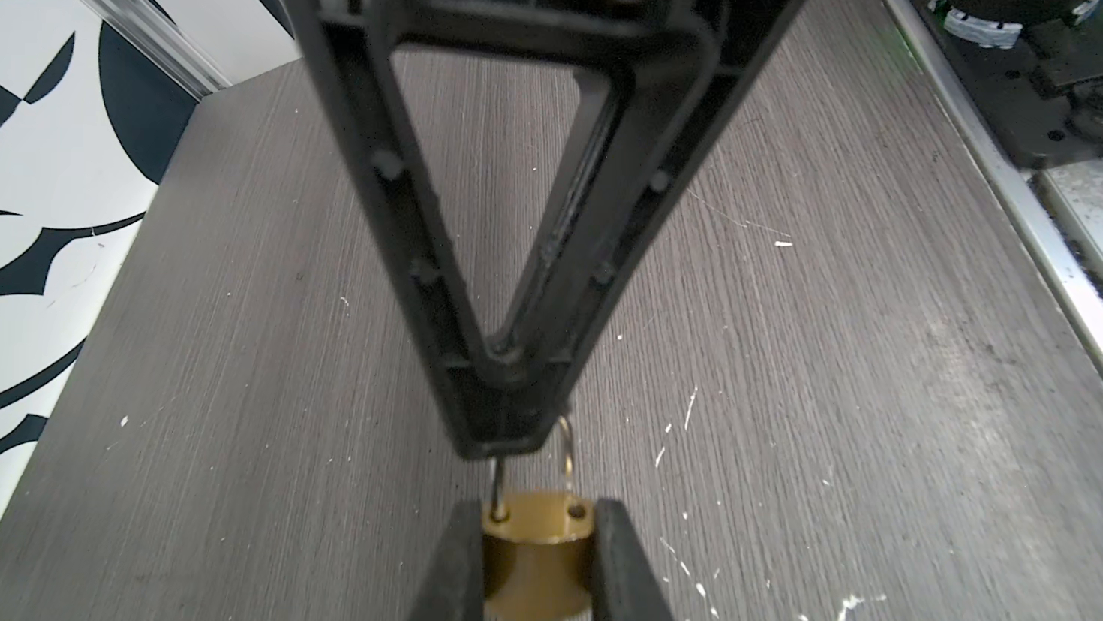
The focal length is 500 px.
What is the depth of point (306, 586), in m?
0.281
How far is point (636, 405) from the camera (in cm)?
26.1
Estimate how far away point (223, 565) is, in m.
0.307
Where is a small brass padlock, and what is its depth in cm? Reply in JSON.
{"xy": [539, 524], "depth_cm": 8.9}
